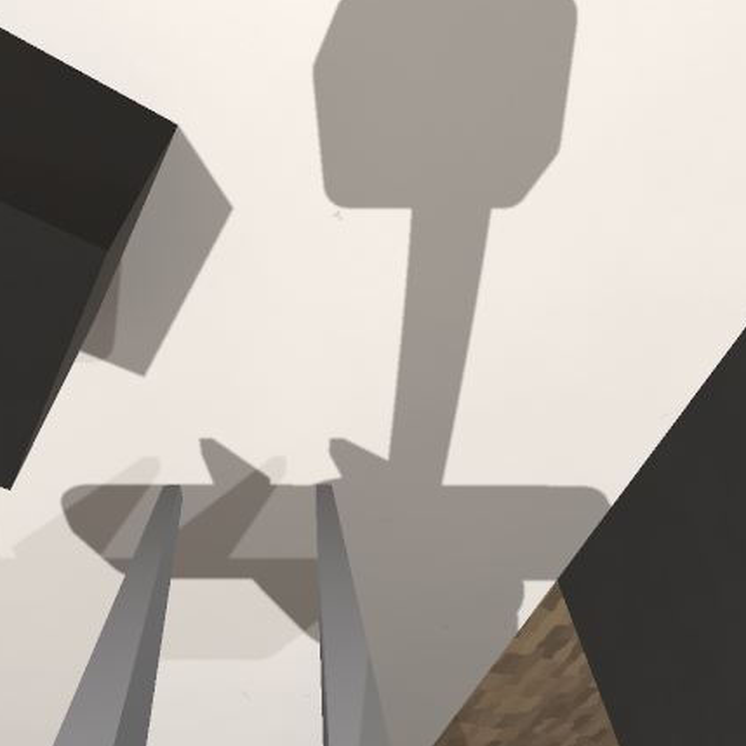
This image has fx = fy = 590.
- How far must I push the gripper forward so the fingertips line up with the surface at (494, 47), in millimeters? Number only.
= 19
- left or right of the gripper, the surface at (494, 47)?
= right
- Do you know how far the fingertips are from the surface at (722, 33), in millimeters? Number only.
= 116
